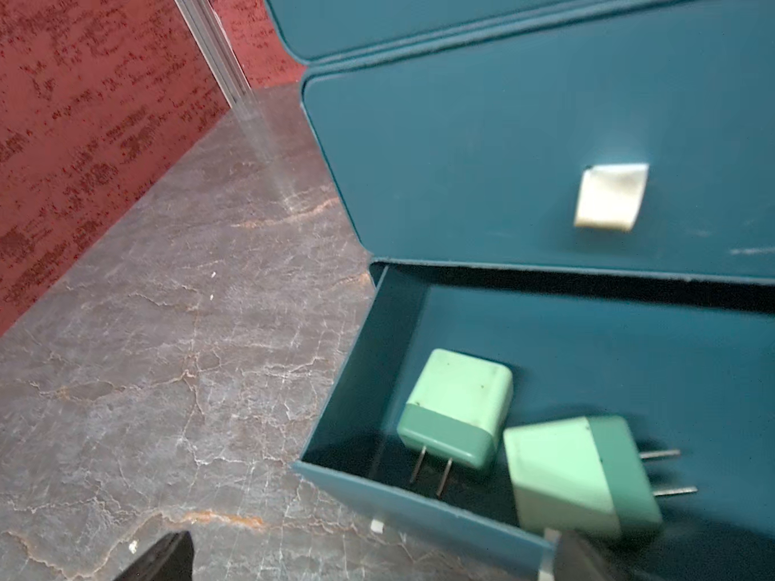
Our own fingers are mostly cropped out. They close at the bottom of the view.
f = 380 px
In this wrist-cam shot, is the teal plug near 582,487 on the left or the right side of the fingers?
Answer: The answer is right.
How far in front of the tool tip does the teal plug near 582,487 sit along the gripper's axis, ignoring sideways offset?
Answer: 4.0 centimetres or so.
